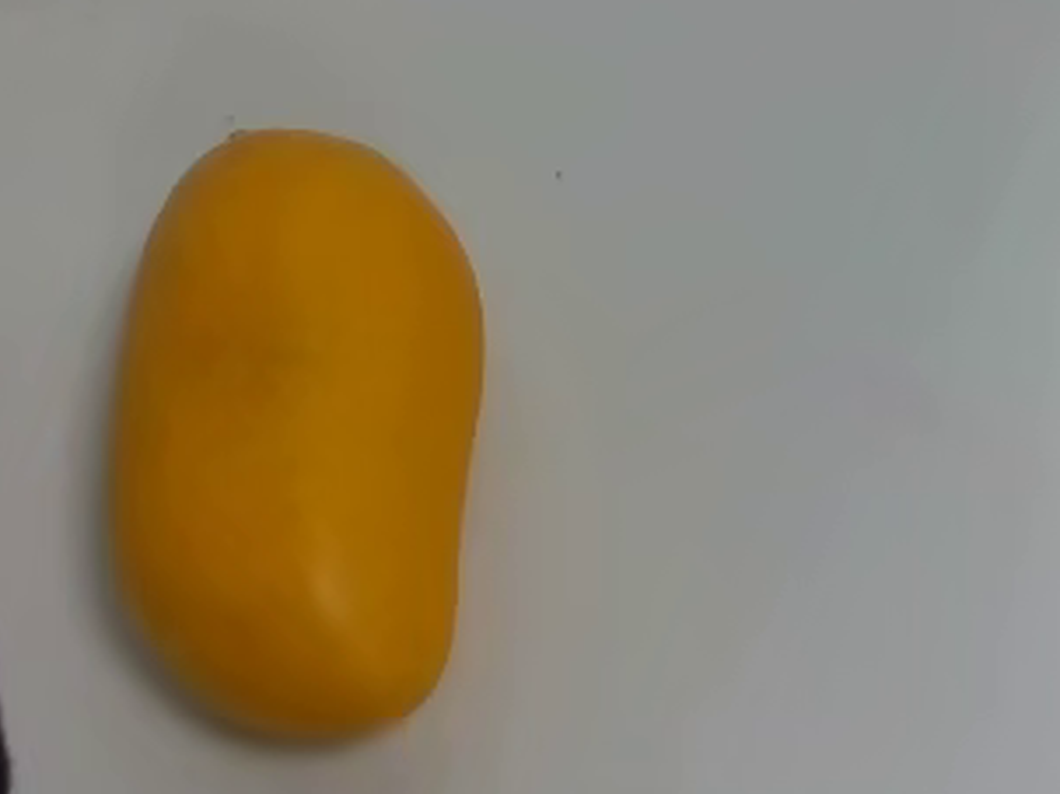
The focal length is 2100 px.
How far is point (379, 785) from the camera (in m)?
0.38
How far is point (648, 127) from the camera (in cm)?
47.7
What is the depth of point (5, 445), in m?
0.42
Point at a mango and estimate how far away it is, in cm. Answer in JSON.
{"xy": [302, 355], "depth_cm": 37.2}
